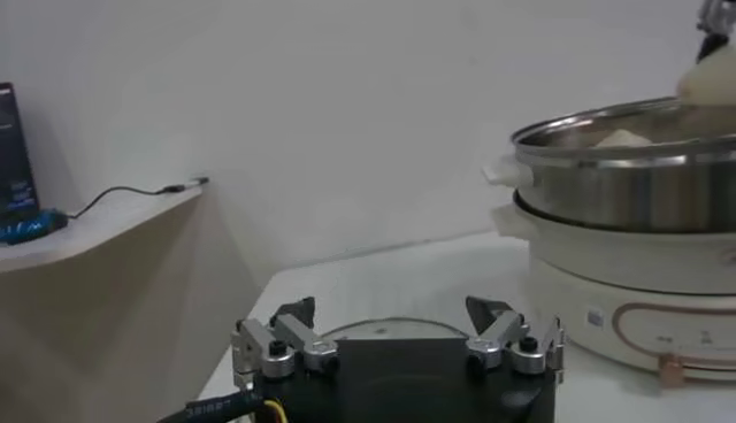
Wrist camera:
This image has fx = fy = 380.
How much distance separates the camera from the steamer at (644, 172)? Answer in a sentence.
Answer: It's about 28.6 cm away.
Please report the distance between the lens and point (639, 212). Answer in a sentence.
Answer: Its depth is about 29.7 cm.
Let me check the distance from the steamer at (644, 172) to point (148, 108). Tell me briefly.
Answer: Straight line: 76.2 cm.
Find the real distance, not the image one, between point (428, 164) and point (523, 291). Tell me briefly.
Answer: Approximately 30.0 cm.
